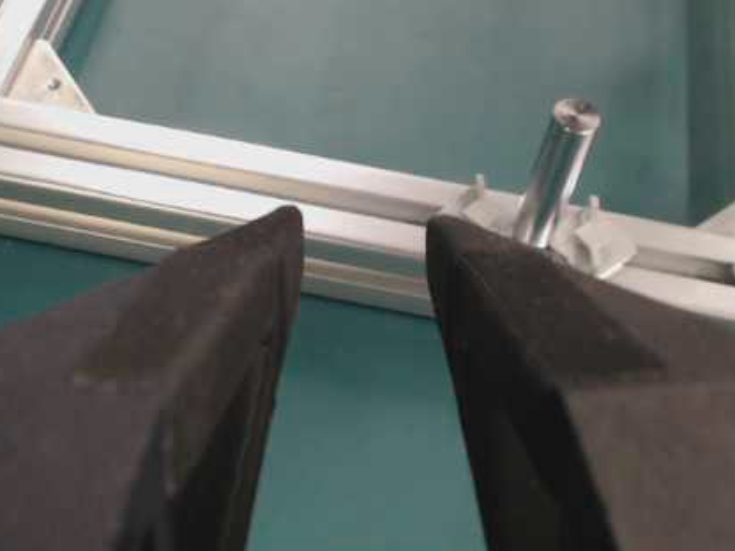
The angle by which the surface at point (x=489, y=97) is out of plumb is 90 degrees.
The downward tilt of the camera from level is 57 degrees.
